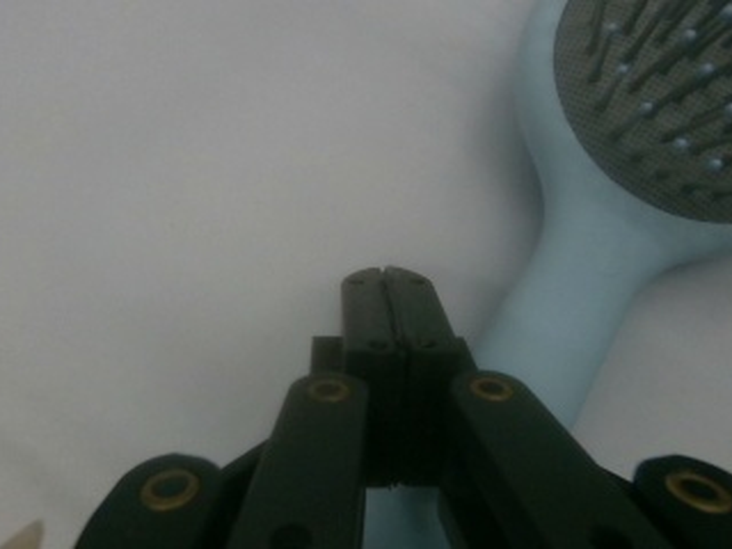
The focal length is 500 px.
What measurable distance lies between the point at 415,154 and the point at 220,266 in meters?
0.063

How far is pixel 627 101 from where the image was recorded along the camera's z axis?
0.097 metres

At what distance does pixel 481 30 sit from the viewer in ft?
0.481

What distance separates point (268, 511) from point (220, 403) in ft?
0.289

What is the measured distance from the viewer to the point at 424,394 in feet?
0.254

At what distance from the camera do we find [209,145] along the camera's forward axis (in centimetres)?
14.1

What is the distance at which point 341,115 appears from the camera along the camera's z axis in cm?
14.3

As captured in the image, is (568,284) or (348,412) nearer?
(348,412)

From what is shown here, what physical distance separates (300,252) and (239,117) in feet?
0.144

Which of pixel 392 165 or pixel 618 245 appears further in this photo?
pixel 392 165

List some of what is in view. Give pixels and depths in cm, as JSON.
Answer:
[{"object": "brush handle", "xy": [563, 298], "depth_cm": 9.0}]

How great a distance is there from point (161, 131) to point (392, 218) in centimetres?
7.1

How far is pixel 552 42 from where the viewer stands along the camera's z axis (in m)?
0.094

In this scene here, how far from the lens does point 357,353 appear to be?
0.076 meters

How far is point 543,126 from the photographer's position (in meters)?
0.096

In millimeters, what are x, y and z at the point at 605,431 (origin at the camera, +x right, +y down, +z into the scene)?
(60, 40, 129)

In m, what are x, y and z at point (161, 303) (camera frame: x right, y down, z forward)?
(-0.057, 0.008, 0.134)

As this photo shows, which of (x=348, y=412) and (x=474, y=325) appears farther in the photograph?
(x=474, y=325)
